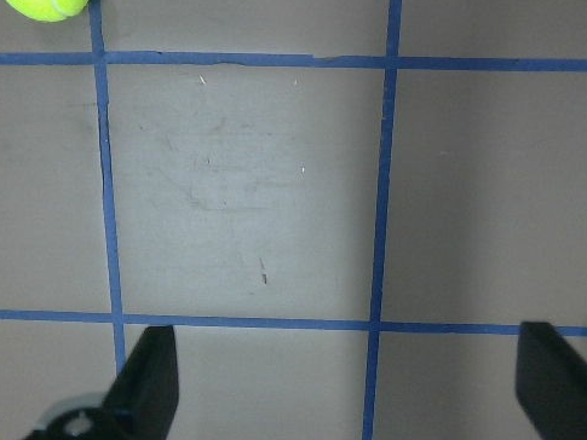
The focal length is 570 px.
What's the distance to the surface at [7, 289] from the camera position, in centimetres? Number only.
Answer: 53.9
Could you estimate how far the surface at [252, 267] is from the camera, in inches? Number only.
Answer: 20.5
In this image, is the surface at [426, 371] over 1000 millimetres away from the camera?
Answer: no
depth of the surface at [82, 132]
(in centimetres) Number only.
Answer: 48.8
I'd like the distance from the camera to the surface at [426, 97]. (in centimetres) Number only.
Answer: 46.4
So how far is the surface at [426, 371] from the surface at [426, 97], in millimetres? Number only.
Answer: 261
